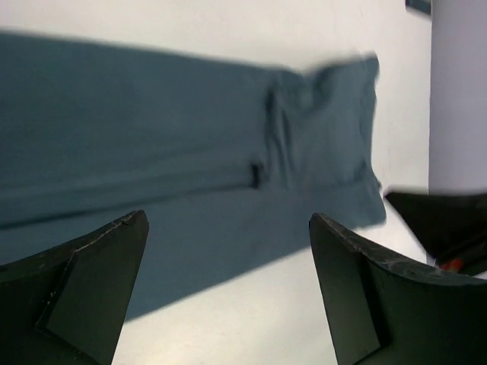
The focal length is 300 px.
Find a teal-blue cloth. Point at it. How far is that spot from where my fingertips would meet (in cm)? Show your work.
Where the fingertips would meet: at (226, 219), depth ≈ 14.9 cm
Teal-blue cloth: at (112, 131), depth ≈ 25.6 cm
Ahead = object depth - fingertip depth = 25.6 - 14.9 = 10.7 cm
Right of the fingertips ≈ -10.3 cm
Down from the fingertips ≈ -6.3 cm
Straight-line distance = √(ahead² + right² + down²) = √(10.7² + (-10.3)² + (-6.3)²) = 16.1 cm
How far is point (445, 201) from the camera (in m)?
0.283
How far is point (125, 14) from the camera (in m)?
0.257
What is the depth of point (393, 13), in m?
0.506
